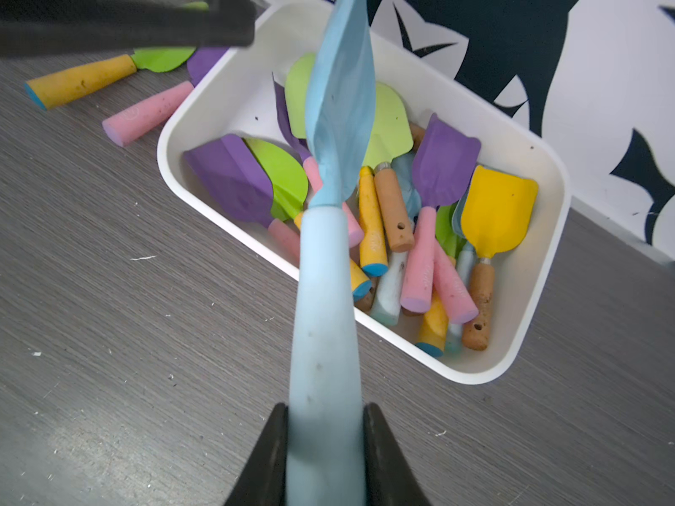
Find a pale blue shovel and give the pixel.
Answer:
(325, 306)

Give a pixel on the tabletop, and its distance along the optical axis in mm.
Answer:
(114, 306), 270 mm

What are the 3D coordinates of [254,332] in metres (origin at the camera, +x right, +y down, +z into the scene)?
(-0.084, 0.075, 0.282)

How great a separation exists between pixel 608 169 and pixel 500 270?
20.3cm

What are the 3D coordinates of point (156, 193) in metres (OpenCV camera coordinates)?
(-0.197, -0.060, 0.302)

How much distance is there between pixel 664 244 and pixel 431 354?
1.251 feet

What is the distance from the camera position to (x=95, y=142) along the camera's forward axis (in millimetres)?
306

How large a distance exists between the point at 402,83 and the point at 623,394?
1.310 feet

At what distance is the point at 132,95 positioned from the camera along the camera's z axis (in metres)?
0.324

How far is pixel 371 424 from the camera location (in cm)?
7.3

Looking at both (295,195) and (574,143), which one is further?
(574,143)

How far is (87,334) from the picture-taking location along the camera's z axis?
260 mm

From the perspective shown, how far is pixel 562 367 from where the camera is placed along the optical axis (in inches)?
12.51

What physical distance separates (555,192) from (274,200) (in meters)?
0.284

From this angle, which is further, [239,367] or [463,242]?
[463,242]

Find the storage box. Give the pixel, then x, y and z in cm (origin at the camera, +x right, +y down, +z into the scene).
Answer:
(246, 87), at (-9.6, -16.1, 29.5)

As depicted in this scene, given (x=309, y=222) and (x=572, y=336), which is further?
(x=572, y=336)

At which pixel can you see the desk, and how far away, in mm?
(71, 306), 264 mm

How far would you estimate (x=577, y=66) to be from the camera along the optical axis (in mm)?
298

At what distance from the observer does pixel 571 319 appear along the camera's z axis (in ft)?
1.093

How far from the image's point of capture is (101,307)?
0.268 m
